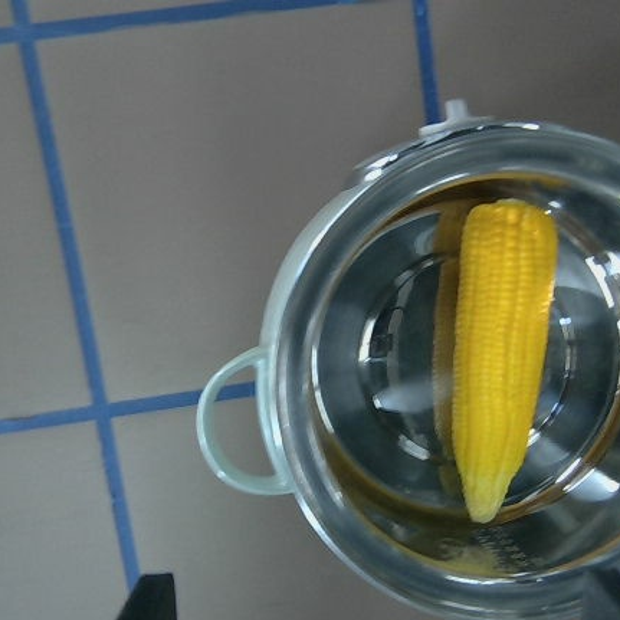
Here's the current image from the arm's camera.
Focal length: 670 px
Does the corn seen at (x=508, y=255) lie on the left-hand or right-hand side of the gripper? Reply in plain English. The corn seen at (x=508, y=255)? right.
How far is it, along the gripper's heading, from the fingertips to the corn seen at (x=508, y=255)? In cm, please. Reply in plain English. I'd say 19.4 centimetres.
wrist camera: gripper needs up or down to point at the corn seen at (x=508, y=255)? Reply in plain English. Shift up.
